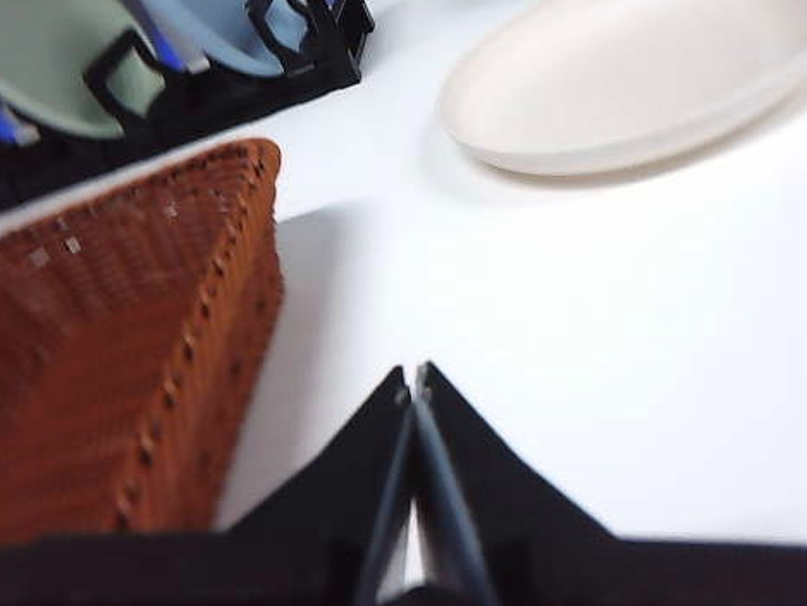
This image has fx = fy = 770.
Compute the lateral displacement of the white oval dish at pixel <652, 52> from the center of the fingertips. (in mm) The lateral shift required before the jaws line up with the white oval dish at pixel <652, 52> is 128 mm to the right.
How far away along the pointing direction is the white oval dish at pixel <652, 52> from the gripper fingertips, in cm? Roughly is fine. The white oval dish at pixel <652, 52> lies ahead of the gripper tips, along the gripper axis, by 32 cm.
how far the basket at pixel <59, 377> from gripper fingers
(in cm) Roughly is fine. Right now, the basket at pixel <59, 377> is 33 cm from the gripper tips.
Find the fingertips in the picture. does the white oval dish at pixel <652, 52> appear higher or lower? In the picture, the white oval dish at pixel <652, 52> appears higher than the fingertips.
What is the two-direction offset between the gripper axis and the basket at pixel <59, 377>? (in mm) The in-plane displacement from the gripper axis to the basket at pixel <59, 377> amounts to 179 mm to the left and 136 mm down.
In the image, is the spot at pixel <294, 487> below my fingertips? Yes.
